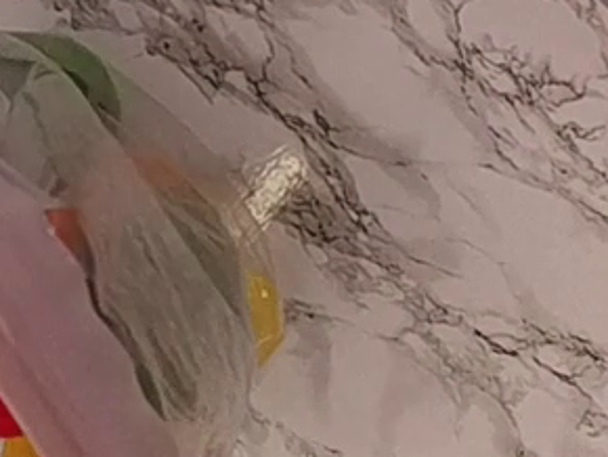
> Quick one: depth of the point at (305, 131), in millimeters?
Roughly 391 millimeters from the viewpoint.
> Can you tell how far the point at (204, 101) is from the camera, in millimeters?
Maybe 384 millimeters.
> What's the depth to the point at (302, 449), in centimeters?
Roughly 37.1 centimeters.
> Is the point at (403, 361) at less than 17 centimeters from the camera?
No.
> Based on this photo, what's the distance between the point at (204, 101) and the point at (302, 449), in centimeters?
Close to 19.4 centimeters.
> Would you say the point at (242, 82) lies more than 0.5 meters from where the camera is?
No.
